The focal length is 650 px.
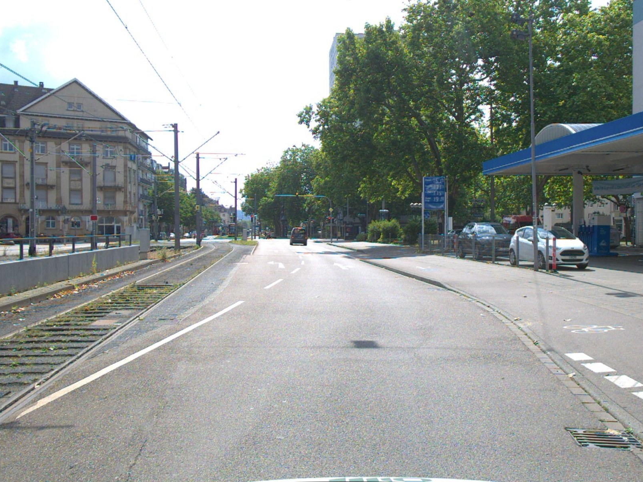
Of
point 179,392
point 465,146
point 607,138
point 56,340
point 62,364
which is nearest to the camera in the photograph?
point 179,392

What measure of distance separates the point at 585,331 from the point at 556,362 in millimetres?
2179

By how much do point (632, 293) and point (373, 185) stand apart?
165ft

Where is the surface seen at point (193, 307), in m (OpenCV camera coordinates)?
(-2.52, 1.24, 12.87)

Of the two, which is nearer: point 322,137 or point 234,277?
point 234,277

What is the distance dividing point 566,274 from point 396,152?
3249 cm

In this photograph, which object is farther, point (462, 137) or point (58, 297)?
point (462, 137)

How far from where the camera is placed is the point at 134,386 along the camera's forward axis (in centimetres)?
647

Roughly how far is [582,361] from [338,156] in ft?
151

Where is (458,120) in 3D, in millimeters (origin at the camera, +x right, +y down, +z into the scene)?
(11552, -9726, 54348)

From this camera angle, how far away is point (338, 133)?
53806 millimetres

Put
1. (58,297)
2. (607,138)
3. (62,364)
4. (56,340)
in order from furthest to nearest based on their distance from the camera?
(607,138) > (58,297) > (56,340) > (62,364)

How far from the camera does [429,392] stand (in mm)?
6342

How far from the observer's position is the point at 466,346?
883cm

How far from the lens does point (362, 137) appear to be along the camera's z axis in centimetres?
5419

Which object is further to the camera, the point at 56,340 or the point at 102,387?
the point at 56,340

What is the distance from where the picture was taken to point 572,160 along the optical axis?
30348 millimetres

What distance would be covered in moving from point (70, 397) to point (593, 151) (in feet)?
80.7

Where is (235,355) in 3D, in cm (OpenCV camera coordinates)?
(-105, 135, 804)

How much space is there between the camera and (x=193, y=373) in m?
7.07

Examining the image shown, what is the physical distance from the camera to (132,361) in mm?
7676

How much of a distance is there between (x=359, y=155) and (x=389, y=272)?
3027cm

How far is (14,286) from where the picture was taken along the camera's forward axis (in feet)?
45.3
